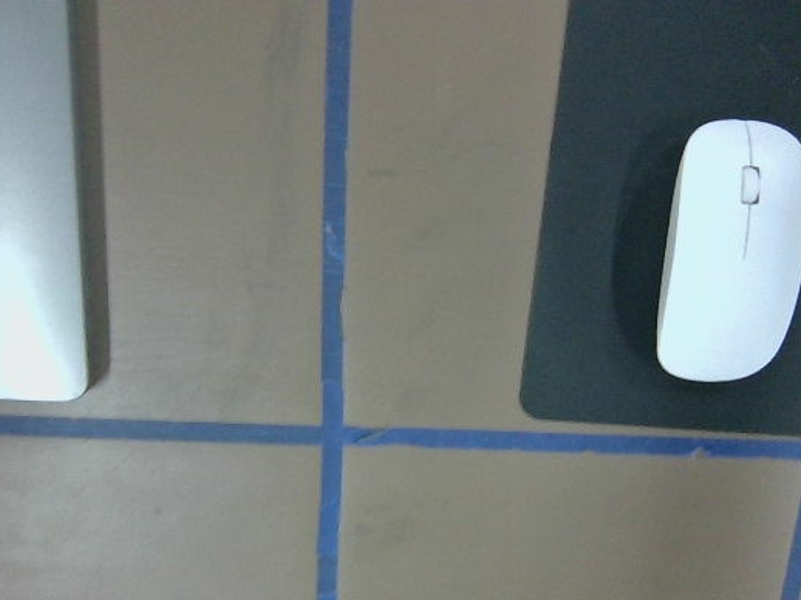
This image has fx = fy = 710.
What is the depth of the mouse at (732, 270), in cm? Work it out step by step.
True size ≈ 11.1 cm
Opposite edges: (719, 381), (752, 120)
Size in the image = √((752 − 719)² + (381 − 120)²) = 263 px
Distance = focal length × true size / size in the image = 710 × 11.1 / 263 = 30.0 cm
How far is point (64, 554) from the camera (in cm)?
34.1
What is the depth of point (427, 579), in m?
0.35
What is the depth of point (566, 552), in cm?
35.6
